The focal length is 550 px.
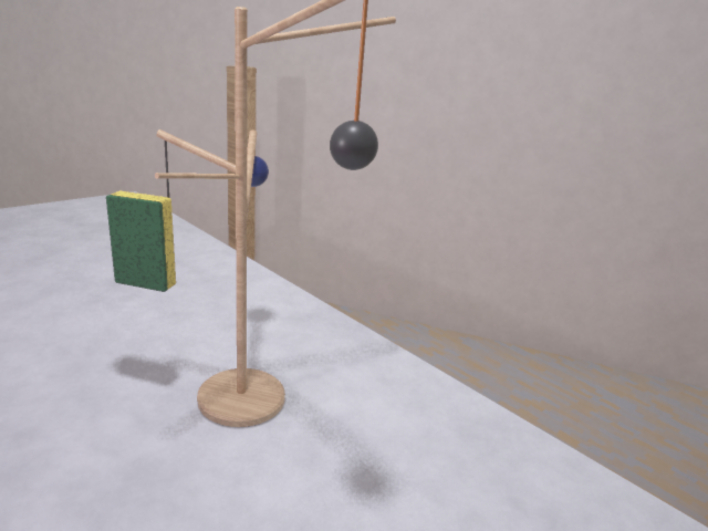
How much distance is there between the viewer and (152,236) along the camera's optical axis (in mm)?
616

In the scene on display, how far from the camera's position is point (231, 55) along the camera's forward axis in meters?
2.731

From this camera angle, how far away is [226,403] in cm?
67.2

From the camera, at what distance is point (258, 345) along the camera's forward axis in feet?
2.726

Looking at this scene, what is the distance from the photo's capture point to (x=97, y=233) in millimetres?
1217

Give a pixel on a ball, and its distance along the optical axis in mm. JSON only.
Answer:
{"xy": [353, 145], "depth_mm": 426}

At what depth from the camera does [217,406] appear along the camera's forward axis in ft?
2.180

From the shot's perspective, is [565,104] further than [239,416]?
Yes

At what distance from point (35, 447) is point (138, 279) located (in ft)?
0.718

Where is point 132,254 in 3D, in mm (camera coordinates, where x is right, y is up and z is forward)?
(-265, 12, 632)

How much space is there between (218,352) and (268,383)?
0.125 metres

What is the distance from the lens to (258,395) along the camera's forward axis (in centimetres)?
69.3

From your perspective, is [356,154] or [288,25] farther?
[288,25]

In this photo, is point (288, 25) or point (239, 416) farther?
point (239, 416)

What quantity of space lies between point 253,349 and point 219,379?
0.111m

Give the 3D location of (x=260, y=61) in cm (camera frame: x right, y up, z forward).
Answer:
(-46.9, 101.9, 269.4)

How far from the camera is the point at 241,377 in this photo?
0.683 m

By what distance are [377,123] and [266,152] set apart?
2.060 ft

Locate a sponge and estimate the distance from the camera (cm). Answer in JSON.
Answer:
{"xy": [142, 240], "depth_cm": 62.1}
